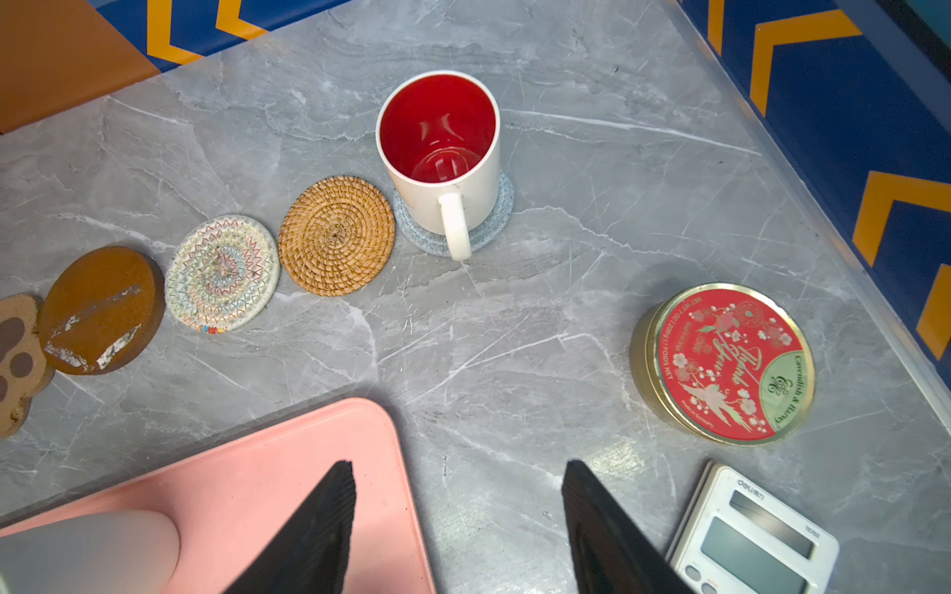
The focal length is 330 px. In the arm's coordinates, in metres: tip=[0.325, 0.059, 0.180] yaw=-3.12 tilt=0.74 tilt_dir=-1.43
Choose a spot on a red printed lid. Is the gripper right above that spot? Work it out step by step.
Red printed lid: at (734, 366)
Where the gripper would land: (485, 419)
Offset right in the picture ≈ 0.164 m
Offset up in the picture ≈ 0.033 m
Picture right, in the arm's axes = (cos(yaw), sin(yaw)) = (cos(-3.12), sin(-3.12)) = (-1.000, -0.022)
Picture up, in the arm's axes = (-sin(yaw), cos(yaw)) = (0.022, -1.000)
Move = offset right × picture right + offset up × picture up = 0.164 × (-1.000, -0.022) + 0.033 × (0.022, -1.000) = (-0.163, -0.037) m
Target = tip + move = (0.325, 0.059) + (-0.163, -0.037) = (0.162, 0.022) m
Distance to move = √((-0.163)² + (-0.037)²) = 0.167 m
Lined up (within 0.02 m)? 0.167 ≥ 0.02, so no
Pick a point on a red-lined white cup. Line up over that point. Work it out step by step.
Red-lined white cup: at (437, 122)
Where the gripper would land: (485, 419)
Offset right in the picture ≈ -0.029 m
Offset up in the picture ≈ 0.211 m
Picture right, in the arm's axes = (cos(yaw), sin(yaw)) = (cos(-3.12), sin(-3.12)) = (-1.000, -0.022)
Picture up, in the arm's axes = (-sin(yaw), cos(yaw)) = (0.022, -1.000)
Move = offset right × picture right + offset up × picture up = -0.029 × (-1.000, -0.022) + 0.211 × (0.022, -1.000) = (0.034, -0.210) m
Target = tip + move = (0.325, 0.059) + (0.034, -0.210) = (0.359, -0.151) m
Distance to move = √(0.034² + (-0.210)²) = 0.213 m
Lined up before the move (within 0.02 m)? 0.213 ≥ 0.02, so no
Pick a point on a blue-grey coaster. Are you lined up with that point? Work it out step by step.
Blue-grey coaster: at (431, 242)
Where the gripper would land: (485, 419)
Offset right in the picture ≈ -0.043 m
Offset up in the picture ≈ 0.137 m
Picture right, in the arm's axes = (cos(yaw), sin(yaw)) = (cos(-3.12), sin(-3.12)) = (-1.000, -0.022)
Picture up, in the arm's axes = (-sin(yaw), cos(yaw)) = (0.022, -1.000)
Move = offset right × picture right + offset up × picture up = -0.043 × (-1.000, -0.022) + 0.137 × (0.022, -1.000) = (0.046, -0.136) m
Target = tip + move = (0.325, 0.059) + (0.046, -0.136) = (0.371, -0.077) m
Distance to move = √(0.046² + (-0.136)²) = 0.144 m
Lined up (within 0.02 m)? 0.144 ≥ 0.02, so no
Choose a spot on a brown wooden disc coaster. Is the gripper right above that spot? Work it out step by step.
Brown wooden disc coaster: at (100, 316)
Where the gripper would land: (485, 419)
Offset right in the picture ≈ -0.336 m
Offset up in the picture ≈ 0.082 m
Picture right, in the arm's axes = (cos(yaw), sin(yaw)) = (cos(-3.12), sin(-3.12)) = (-1.000, -0.022)
Picture up, in the arm's axes = (-sin(yaw), cos(yaw)) = (0.022, -1.000)
Move = offset right × picture right + offset up × picture up = -0.336 × (-1.000, -0.022) + 0.082 × (0.022, -1.000) = (0.338, -0.075) m
Target = tip + move = (0.325, 0.059) + (0.338, -0.075) = (0.663, -0.016) m
Distance to move = √(0.338² + (-0.075)²) = 0.346 m
Lined up (within 0.02 m)? 0.346 ≥ 0.02, so no
